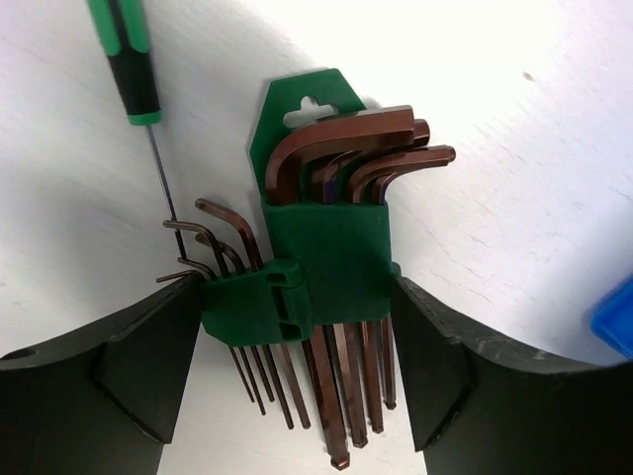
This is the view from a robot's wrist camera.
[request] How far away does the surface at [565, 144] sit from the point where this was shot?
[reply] 5.5 inches
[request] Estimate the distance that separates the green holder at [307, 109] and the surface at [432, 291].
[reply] 3.6 inches
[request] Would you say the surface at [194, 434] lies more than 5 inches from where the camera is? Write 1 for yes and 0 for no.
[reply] 1
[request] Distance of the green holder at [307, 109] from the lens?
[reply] 4.8 inches
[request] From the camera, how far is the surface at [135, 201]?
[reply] 5.3 inches
